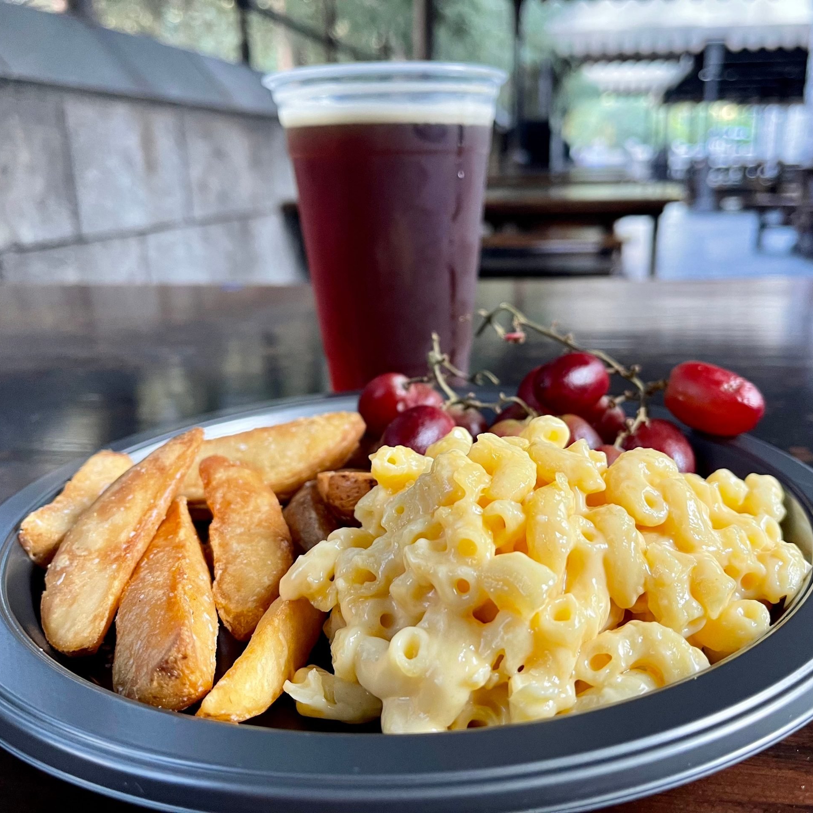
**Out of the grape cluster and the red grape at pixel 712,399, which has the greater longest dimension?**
the grape cluster

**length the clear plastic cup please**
12.0 cm

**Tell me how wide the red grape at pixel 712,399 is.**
2.1 cm

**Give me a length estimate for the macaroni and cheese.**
11.7 cm

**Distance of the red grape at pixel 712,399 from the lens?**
33.6 cm

